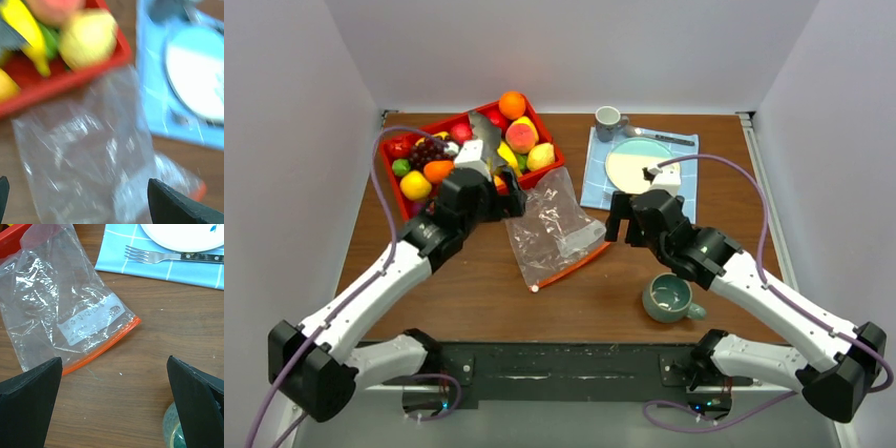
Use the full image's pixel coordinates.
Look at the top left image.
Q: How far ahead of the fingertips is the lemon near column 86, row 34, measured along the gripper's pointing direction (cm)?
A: 23.3
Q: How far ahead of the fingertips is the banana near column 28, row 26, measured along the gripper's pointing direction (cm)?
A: 22.7
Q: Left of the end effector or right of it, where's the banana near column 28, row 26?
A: left
